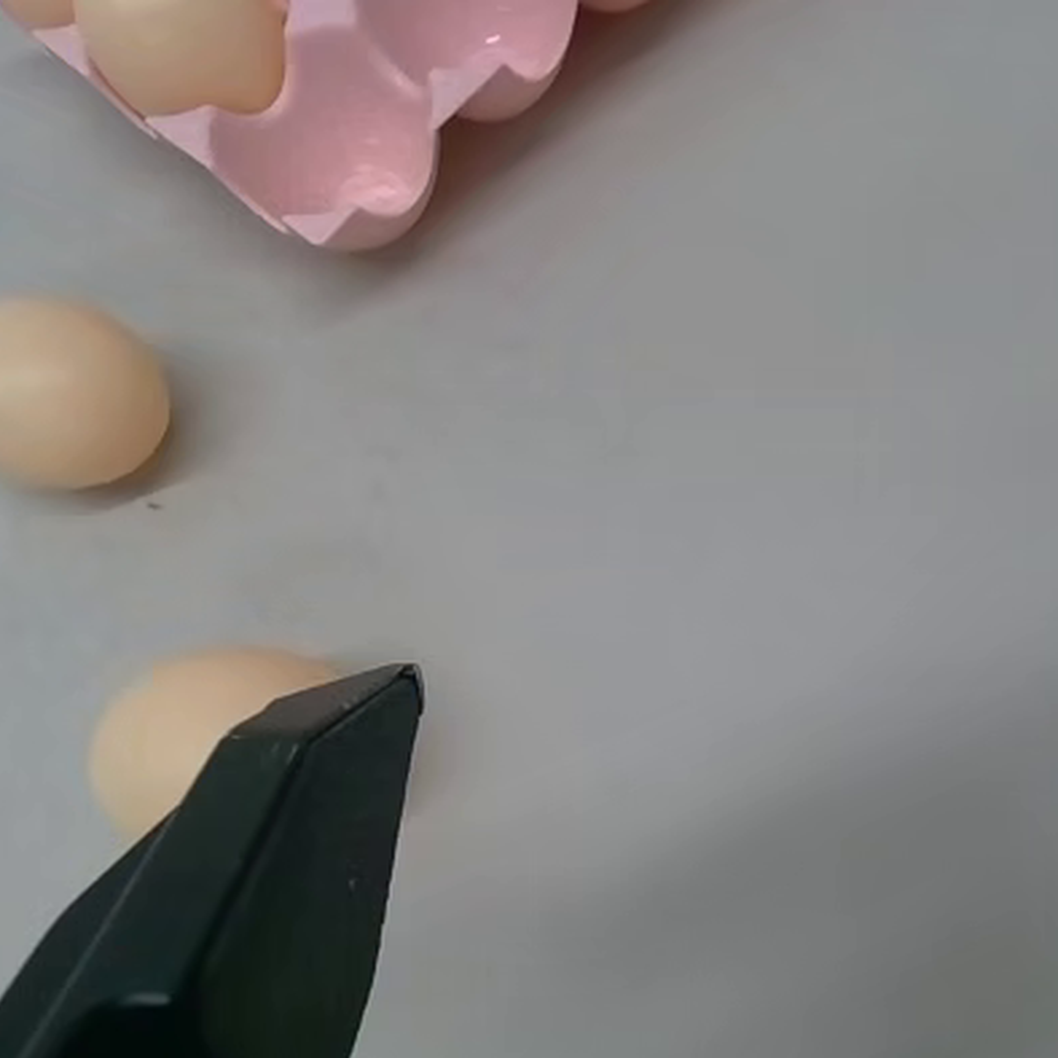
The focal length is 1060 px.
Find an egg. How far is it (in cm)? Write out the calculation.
Location: (44, 390)
Endpoints: (44, 299), (44, 487)
Size in pixels = 487 − 299 = 188 px
Real size ≈ 3.7 cm
Depth = focal length × real size / size in pixels = 1060 × 3.7 / 188 = 20.9 cm
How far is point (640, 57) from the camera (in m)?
0.257
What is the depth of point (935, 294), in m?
0.224
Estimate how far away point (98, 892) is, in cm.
6.5
